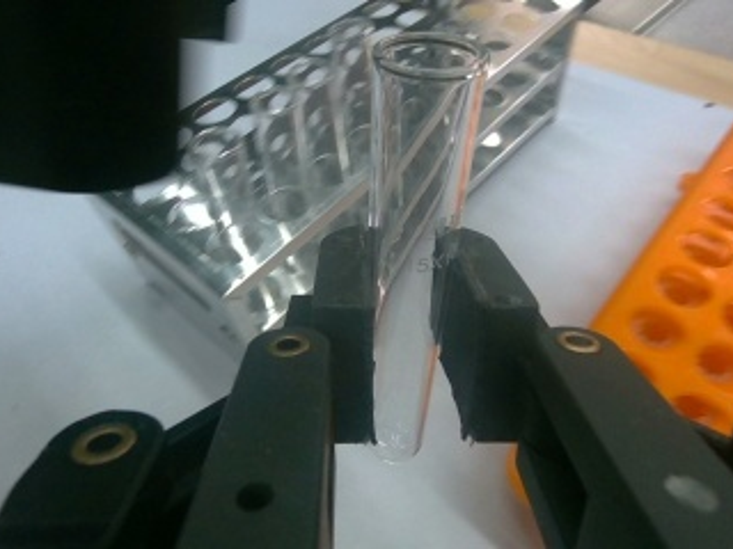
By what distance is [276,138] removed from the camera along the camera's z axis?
0.675 ft

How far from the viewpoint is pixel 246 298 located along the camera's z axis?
0.171 meters

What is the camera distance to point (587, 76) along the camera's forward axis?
1.126 feet

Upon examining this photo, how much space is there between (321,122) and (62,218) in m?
0.187

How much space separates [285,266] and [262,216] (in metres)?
0.022

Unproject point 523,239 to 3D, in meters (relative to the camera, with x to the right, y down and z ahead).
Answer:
(0.081, -0.018, 0.256)

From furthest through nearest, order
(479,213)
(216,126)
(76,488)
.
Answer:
(479,213) > (216,126) > (76,488)

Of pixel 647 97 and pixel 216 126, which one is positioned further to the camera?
pixel 647 97

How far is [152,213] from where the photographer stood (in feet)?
0.604

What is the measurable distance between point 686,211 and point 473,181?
0.104 metres

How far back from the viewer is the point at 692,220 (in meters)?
0.190

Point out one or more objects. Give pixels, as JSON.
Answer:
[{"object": "clear glass test tube", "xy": [422, 172]}]

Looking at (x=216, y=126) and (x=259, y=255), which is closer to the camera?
(x=259, y=255)

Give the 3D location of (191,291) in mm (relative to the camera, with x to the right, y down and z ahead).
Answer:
(-65, 6, 186)

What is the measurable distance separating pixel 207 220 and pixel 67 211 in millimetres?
175

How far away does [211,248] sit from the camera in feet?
0.560

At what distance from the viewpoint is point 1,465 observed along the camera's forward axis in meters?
0.204

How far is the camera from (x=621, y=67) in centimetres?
38.3
